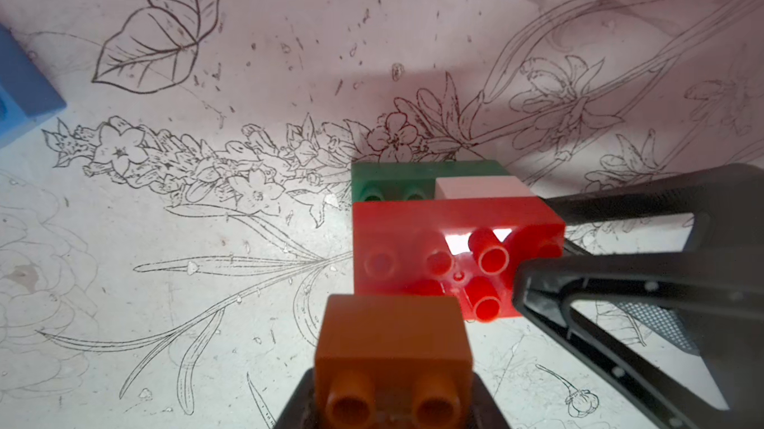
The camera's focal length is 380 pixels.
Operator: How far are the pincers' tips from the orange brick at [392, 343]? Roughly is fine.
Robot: 0.03 metres
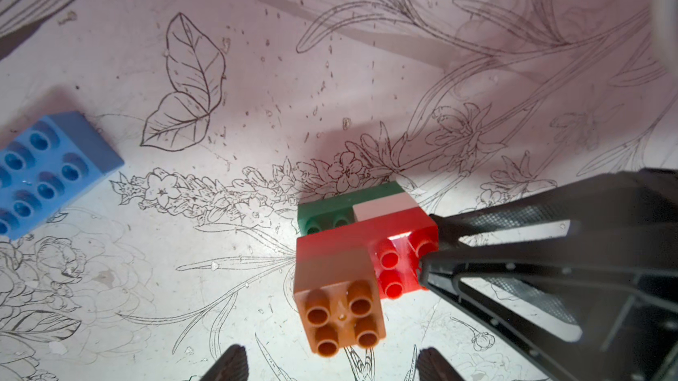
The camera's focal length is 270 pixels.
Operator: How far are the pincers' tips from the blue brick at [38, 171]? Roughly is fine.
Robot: 0.16 metres
